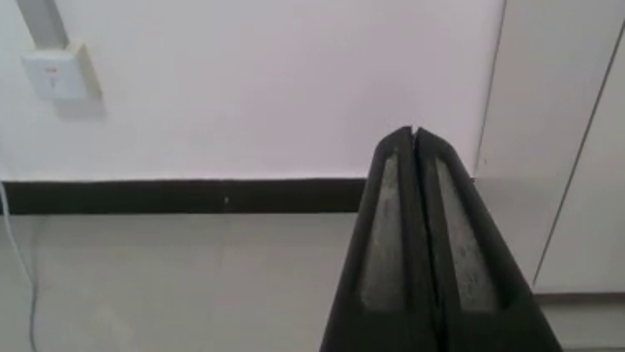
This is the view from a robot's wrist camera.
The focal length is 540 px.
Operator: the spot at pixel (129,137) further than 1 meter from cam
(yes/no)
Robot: No
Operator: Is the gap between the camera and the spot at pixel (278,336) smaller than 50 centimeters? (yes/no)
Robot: No
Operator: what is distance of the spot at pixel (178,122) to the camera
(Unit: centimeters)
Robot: About 65.3 centimeters
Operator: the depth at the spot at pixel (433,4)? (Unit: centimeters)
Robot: About 55.5 centimeters
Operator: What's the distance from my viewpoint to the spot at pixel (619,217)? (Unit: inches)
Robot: About 17.7 inches
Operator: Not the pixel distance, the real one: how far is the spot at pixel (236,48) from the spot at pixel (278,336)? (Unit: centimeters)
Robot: About 32.9 centimeters
